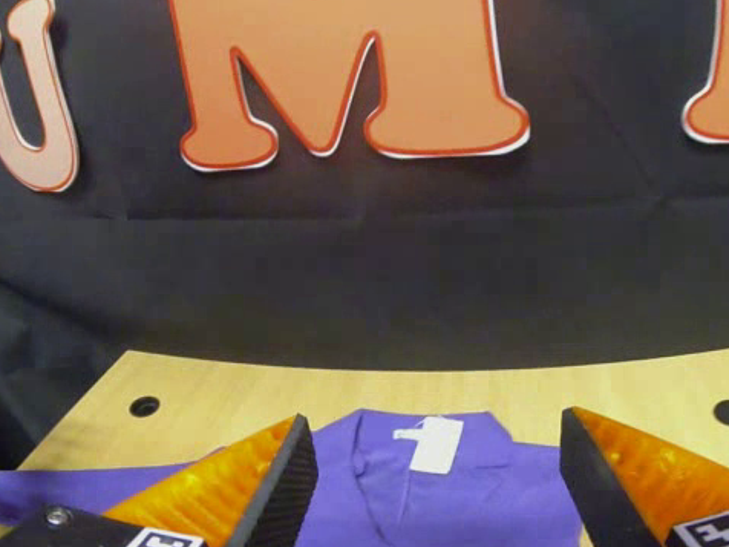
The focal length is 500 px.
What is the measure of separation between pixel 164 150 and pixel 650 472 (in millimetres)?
555

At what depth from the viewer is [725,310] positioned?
0.536 metres

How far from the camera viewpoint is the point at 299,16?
1.238ft

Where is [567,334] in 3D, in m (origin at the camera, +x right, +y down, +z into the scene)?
(0.265, 0.097, 0.610)

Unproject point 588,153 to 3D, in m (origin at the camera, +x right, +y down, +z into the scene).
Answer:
(0.213, -0.126, 0.423)

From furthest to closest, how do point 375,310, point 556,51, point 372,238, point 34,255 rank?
point 34,255
point 375,310
point 372,238
point 556,51

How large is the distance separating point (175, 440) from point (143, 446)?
0.175ft

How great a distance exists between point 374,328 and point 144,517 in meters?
0.571

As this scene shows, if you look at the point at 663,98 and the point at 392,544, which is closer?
the point at 663,98

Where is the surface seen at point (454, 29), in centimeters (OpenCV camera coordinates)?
(7.2, -23.0, 36.3)

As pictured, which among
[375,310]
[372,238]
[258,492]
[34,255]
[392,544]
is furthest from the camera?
[34,255]

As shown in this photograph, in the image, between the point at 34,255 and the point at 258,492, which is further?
the point at 34,255

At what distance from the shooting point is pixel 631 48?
341 mm

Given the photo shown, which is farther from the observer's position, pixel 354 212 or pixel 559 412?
pixel 559 412

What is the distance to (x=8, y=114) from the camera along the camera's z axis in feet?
1.759

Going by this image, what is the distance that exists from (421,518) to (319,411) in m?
0.254

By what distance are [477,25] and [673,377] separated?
0.579 metres

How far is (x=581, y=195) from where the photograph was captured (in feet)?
1.500

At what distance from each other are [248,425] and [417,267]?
35.6cm

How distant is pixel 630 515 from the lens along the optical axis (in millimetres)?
84

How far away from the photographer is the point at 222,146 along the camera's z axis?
49.1 centimetres

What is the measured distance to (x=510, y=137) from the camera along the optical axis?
16.68 inches

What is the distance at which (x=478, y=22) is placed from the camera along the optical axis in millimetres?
354
